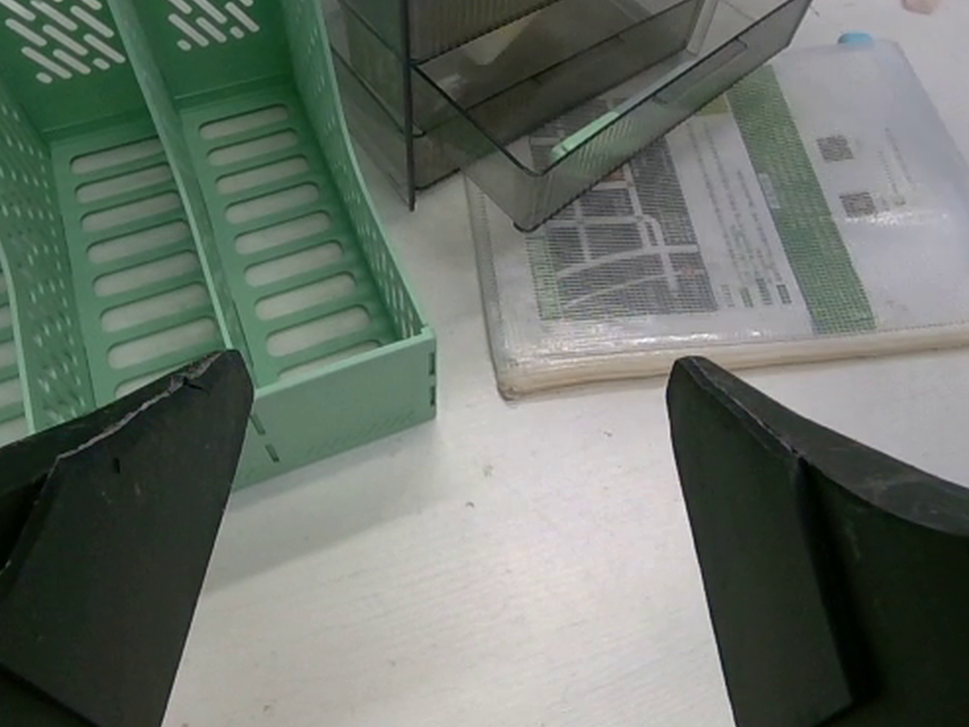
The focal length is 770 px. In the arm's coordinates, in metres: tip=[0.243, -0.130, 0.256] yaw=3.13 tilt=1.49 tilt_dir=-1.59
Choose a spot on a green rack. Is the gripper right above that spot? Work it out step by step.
Green rack: pixel (118, 193)
Going straight down, the gripper lands at: (431, 623)
Gap right in the image ≈ -0.199 m
Gap up in the image ≈ 0.235 m
Image right, in the arm's axes = (cos(yaw), sin(yaw)) = (cos(3.13), sin(3.13)) = (-1.000, 0.012)
Image up, in the arm's axes = (-sin(yaw), cos(yaw)) = (-0.012, -1.000)
Move = gap right * image right + gap up * image up = -0.199 * (-1.000, 0.012) + 0.235 * (-0.012, -1.000) = (0.196, -0.237) m
Target = tip + move = (0.243, -0.130) + (0.196, -0.237) = (0.439, -0.367) m
Length of the move = sqrt(0.196^2 + (-0.237)^2) = 0.308 m
Lined up (within 0.02 m)? 0.308 >= 0.02, so no
